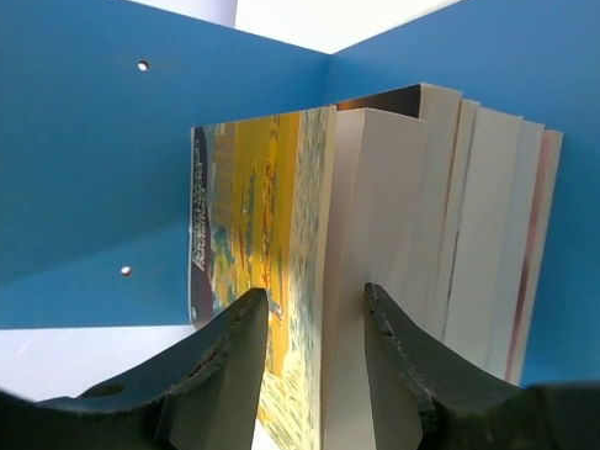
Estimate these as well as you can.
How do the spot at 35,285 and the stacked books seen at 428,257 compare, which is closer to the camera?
the stacked books seen at 428,257
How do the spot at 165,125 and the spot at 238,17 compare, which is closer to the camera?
the spot at 165,125
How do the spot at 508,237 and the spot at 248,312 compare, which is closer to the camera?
the spot at 248,312
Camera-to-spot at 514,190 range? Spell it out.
seventeen centimetres
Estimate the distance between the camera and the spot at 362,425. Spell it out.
fifteen centimetres
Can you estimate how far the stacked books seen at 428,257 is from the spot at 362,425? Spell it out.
six centimetres
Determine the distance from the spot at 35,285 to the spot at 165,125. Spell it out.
twelve centimetres
